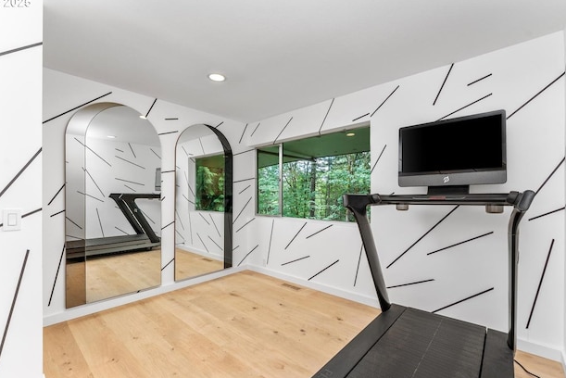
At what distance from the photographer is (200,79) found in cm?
273

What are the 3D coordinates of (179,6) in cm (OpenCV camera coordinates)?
(-65, -114, 169)

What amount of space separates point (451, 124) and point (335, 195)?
5.04 feet

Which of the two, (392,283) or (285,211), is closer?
(392,283)

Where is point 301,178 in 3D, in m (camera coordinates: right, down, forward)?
(0.26, -0.15, 3.82)

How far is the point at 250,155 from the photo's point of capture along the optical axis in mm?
4418

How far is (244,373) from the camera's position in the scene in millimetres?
1803

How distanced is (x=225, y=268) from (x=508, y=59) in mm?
3923

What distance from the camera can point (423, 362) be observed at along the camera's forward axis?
152cm

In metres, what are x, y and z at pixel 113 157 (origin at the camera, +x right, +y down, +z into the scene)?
(-1.94, -0.35, 3.09)

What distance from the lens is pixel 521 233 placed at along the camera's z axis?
2.04 metres

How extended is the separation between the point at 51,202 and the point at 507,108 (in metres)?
4.05

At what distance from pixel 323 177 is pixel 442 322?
6.74ft

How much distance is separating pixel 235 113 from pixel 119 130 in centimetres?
147

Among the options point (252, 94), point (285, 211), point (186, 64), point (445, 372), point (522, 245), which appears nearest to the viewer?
point (445, 372)

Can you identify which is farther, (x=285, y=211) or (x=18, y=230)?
(x=285, y=211)

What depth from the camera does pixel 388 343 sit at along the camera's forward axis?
5.66 ft

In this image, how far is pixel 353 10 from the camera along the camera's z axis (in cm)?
172

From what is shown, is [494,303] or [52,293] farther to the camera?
[52,293]

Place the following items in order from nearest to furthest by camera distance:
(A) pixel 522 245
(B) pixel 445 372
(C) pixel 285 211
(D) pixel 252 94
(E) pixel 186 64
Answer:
(B) pixel 445 372, (A) pixel 522 245, (E) pixel 186 64, (D) pixel 252 94, (C) pixel 285 211

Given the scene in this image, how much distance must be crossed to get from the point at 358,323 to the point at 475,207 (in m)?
1.46

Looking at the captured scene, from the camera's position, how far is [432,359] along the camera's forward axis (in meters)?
1.54

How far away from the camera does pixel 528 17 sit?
5.75 ft
